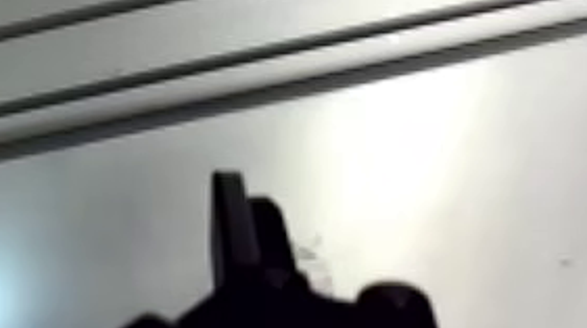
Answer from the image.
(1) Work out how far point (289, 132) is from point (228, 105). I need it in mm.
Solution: 44 millimeters
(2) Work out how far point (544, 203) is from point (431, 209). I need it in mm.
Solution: 93 millimeters
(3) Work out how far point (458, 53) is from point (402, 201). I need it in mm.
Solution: 111 millimeters
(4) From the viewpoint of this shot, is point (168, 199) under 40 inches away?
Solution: yes
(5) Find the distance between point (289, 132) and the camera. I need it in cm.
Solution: 52.6 centimeters
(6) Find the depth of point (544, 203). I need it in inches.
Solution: 23.2 inches
